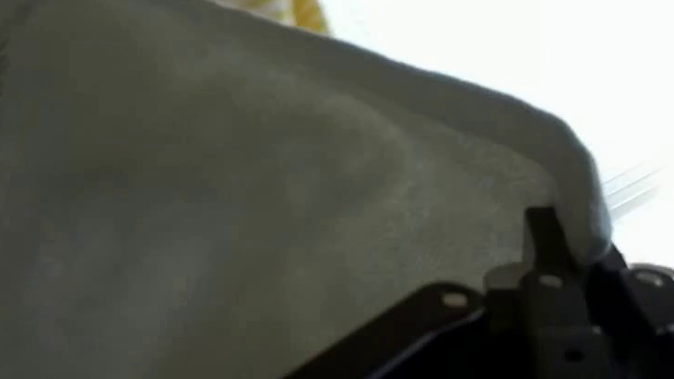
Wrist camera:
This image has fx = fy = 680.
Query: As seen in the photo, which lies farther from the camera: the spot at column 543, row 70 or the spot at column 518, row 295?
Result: Between the spot at column 543, row 70 and the spot at column 518, row 295, the object deeper in the scene is the spot at column 543, row 70.
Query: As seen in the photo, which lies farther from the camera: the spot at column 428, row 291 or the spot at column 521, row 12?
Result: Between the spot at column 428, row 291 and the spot at column 521, row 12, the object deeper in the scene is the spot at column 521, row 12.
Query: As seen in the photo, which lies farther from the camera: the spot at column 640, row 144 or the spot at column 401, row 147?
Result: Between the spot at column 640, row 144 and the spot at column 401, row 147, the object deeper in the scene is the spot at column 640, row 144.
